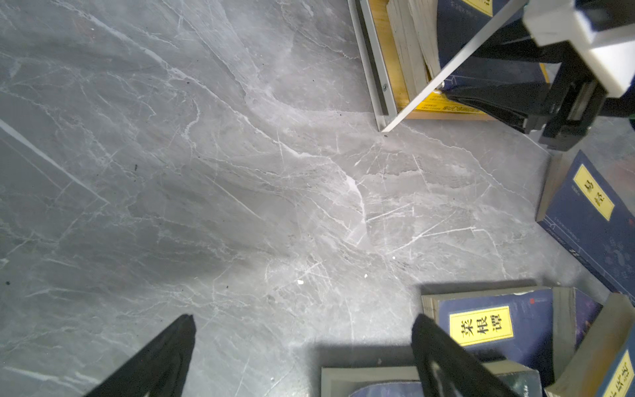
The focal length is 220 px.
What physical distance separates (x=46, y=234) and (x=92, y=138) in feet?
0.26

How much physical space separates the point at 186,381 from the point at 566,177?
1.720 ft

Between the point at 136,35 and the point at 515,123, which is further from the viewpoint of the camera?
the point at 136,35

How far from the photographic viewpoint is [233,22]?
0.861 feet

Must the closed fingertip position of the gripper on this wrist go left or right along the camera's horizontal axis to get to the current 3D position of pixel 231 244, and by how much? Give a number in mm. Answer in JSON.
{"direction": "left", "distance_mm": 66}

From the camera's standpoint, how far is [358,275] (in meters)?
0.23

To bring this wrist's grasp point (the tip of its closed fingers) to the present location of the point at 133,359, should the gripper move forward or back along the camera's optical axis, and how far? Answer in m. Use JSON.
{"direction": "back", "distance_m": 0.025}

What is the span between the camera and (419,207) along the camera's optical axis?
0.27 metres

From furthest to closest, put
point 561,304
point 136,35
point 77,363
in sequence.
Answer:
point 561,304
point 136,35
point 77,363

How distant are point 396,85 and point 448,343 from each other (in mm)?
255

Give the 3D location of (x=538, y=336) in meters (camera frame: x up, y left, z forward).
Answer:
(-0.147, -0.271, 0.256)

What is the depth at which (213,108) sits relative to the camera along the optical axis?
0.23 metres

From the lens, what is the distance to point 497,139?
1.109ft

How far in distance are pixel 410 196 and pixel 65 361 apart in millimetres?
336

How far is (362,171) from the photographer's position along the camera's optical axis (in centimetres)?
25.9

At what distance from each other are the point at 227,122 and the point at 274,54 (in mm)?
106

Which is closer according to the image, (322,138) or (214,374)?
(214,374)

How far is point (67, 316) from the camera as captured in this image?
16.2 cm

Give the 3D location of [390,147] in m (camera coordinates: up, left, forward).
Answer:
(0.063, -0.107, 0.279)

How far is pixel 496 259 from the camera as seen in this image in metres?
0.28

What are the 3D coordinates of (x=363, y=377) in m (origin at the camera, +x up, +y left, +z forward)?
(-0.136, -0.049, 0.182)

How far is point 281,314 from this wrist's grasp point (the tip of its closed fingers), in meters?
0.12

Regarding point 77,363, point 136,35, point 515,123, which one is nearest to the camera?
point 77,363

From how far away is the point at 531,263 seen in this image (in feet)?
0.97

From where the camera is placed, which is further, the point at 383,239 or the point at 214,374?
the point at 383,239

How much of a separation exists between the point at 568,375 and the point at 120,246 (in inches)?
17.50

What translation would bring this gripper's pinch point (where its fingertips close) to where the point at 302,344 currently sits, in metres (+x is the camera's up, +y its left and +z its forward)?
(-0.069, 0.001, 0.104)
